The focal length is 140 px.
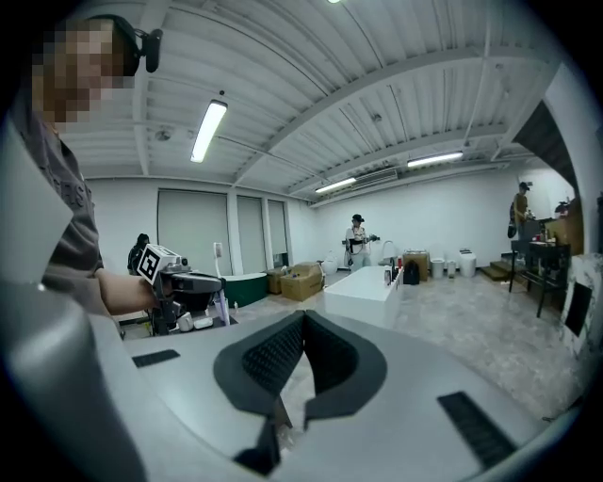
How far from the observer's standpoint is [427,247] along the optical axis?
3.153 metres

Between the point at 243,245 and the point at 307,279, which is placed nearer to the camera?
the point at 307,279

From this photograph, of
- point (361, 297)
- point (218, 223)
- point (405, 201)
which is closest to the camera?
point (361, 297)

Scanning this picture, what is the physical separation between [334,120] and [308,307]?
3094 mm

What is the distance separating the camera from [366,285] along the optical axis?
65.14 inches

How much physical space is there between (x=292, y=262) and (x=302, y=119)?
379.1 centimetres

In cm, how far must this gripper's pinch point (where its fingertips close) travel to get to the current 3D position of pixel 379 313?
146.1

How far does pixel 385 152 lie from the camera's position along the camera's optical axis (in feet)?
7.833

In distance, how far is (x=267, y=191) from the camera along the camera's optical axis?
3.804m

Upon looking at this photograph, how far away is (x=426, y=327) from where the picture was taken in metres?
1.271

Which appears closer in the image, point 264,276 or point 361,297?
point 361,297

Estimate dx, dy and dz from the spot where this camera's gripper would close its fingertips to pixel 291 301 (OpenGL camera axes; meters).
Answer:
(-0.267, -1.174, -2.647)

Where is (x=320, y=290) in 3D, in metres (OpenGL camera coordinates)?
(0.367, -1.148, -3.215)

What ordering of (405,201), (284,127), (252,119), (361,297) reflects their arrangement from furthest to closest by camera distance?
(405,201), (284,127), (252,119), (361,297)

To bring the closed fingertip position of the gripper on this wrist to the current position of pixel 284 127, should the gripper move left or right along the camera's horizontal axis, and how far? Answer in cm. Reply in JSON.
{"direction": "left", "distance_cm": 31.1}

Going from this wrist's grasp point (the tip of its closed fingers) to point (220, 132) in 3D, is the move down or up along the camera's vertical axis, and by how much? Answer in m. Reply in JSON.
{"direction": "up", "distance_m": 1.675}

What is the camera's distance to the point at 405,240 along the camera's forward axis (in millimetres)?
3542

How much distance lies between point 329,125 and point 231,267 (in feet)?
11.766

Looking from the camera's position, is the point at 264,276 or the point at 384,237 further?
the point at 384,237

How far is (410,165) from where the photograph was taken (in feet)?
7.658

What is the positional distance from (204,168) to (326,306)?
3.430 m

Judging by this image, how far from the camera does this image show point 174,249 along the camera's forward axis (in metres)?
2.323

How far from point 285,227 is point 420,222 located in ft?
13.180

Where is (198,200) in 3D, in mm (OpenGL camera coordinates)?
(-2446, 929, -2751)

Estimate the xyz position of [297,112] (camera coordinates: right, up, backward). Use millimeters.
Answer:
(-106, 1745, -1532)

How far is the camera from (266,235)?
12.882 ft

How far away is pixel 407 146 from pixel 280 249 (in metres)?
4.209
